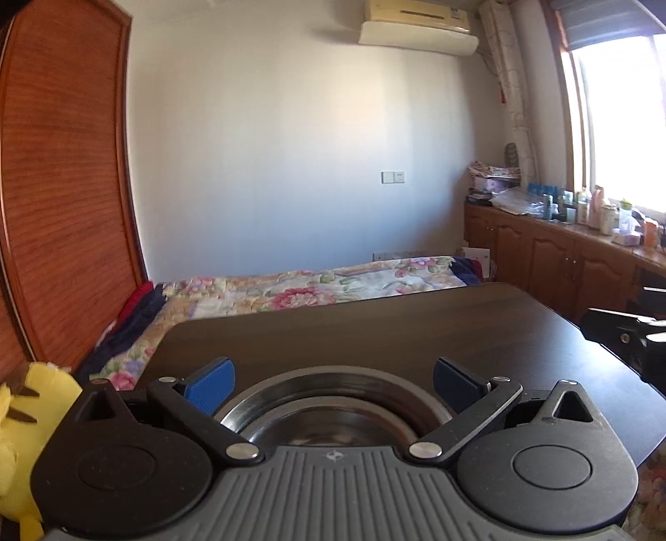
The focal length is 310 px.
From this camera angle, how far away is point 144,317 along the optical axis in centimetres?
99.5

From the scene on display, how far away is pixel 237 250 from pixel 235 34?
167.7cm

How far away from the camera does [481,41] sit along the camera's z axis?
1.693m

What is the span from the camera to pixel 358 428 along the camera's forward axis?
21.8 cm

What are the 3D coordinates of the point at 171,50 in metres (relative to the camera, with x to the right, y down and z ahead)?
(-1.252, -1.782, 1.545)

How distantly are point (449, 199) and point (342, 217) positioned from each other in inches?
33.45

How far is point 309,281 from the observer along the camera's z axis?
141.8cm

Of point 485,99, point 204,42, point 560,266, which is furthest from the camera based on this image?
point 485,99

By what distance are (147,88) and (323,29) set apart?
1.379 m

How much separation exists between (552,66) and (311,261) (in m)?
2.279

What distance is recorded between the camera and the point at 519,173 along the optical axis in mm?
1846

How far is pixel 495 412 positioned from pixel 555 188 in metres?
2.108

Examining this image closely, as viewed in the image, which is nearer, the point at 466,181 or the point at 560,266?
the point at 560,266

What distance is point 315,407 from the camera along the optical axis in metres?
0.227

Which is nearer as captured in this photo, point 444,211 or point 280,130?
point 280,130

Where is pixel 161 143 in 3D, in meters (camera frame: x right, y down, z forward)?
(-1.288, -1.051, 1.802)

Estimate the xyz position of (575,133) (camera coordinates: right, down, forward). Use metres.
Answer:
(1.487, -0.965, 1.313)

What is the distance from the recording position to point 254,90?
178.1cm

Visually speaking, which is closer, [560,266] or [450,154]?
[560,266]

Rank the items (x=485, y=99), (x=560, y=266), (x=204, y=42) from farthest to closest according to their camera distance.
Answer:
(x=485, y=99) > (x=204, y=42) > (x=560, y=266)

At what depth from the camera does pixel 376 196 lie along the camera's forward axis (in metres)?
2.152

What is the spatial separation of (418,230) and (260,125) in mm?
1390

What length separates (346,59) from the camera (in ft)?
5.810
